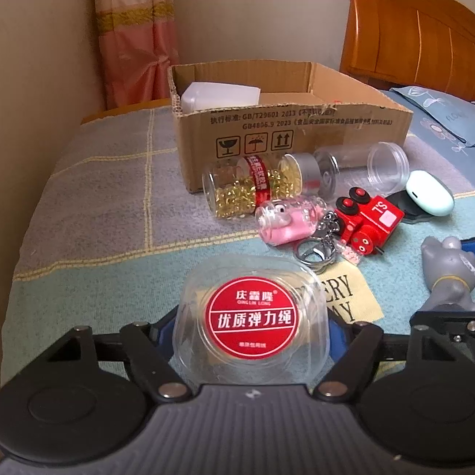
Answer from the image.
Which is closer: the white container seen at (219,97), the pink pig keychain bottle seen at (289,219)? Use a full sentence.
Measured from the camera, the closer of the white container seen at (219,97) and the pink pig keychain bottle seen at (289,219) is the pink pig keychain bottle.

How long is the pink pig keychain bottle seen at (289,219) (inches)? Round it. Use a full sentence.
Lengthwise, the pink pig keychain bottle seen at (289,219) comes in at around 2 in.

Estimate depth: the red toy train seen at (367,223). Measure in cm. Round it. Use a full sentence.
The camera is separated from the red toy train seen at (367,223) by 19 cm.

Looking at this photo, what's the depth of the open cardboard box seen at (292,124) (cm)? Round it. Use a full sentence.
The depth of the open cardboard box seen at (292,124) is 21 cm.

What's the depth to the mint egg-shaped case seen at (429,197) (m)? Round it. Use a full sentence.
From the viewpoint of this photo, the mint egg-shaped case seen at (429,197) is 0.21 m away.

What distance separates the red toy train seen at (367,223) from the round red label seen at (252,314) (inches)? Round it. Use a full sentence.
Between the red toy train seen at (367,223) and the round red label seen at (252,314), the distance is 5 in.

